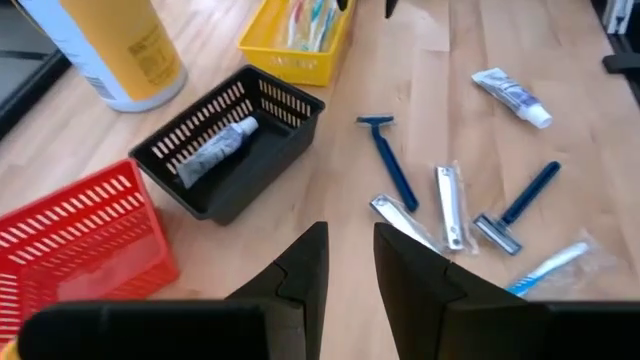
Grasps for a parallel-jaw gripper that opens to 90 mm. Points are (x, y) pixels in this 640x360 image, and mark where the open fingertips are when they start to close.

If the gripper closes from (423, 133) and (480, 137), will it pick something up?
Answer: No

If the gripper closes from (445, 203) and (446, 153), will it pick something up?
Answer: No

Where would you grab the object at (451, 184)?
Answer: [[416, 177], [475, 179]]

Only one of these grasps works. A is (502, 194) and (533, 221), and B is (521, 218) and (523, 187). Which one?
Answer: A

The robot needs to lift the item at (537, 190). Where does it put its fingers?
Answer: [[506, 190], [538, 216]]

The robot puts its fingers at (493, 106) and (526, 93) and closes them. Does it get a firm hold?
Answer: Yes

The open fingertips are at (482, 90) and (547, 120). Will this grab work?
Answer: No

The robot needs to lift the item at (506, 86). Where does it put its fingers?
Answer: [[486, 113], [535, 91]]

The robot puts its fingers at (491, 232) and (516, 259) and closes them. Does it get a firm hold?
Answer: No

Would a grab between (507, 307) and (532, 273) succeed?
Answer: No

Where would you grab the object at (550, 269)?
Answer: [[532, 233], [591, 292]]

